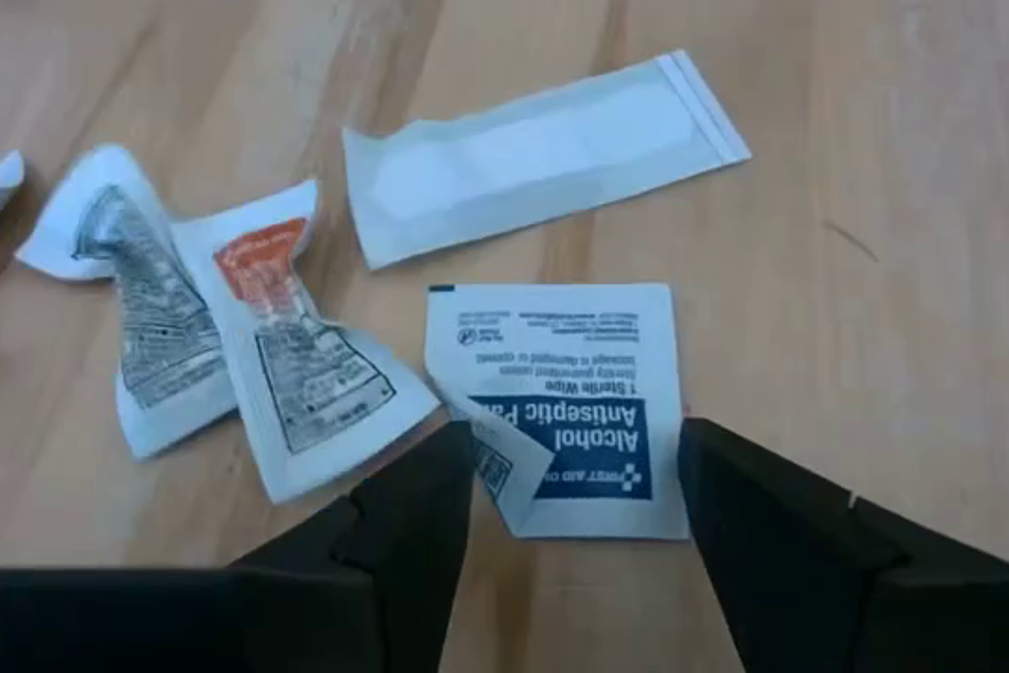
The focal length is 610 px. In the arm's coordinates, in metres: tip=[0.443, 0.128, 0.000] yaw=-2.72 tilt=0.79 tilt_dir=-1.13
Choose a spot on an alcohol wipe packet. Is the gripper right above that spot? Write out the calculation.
Alcohol wipe packet: pixel (557, 404)
Going straight down, the gripper lands at: (574, 444)
Error right in the picture ≈ -0.003 m
Error up in the picture ≈ 0.007 m
Picture right, in the arm's axes = (cos(yaw), sin(yaw)) = (cos(-2.72), sin(-2.72)) = (-0.912, -0.409)
Picture up, in the arm's axes = (-sin(yaw), cos(yaw)) = (0.409, -0.912)
Move = error right × picture right + error up × picture up = -0.003 × (-0.912, -0.409) + 0.007 × (0.409, -0.912) = (0.006, -0.005) m
New position = tip + move = (0.443, 0.128) + (0.006, -0.005) = (0.449, 0.123) m
Length of the move = √(0.006² + (-0.005)²) = 0.008 m
Lined up (within 0.02 m)? 0.008 < 0.02, so yes
